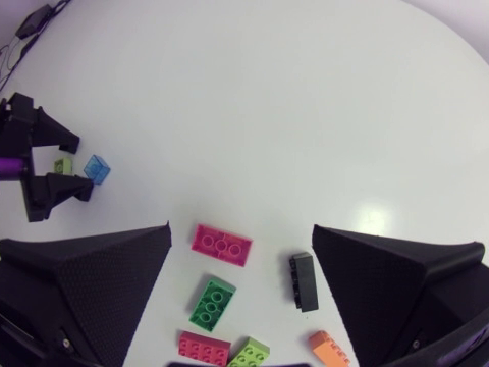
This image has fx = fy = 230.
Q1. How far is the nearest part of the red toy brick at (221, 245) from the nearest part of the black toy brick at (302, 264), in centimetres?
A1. 4.5

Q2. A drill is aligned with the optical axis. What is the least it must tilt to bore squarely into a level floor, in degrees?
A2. 12

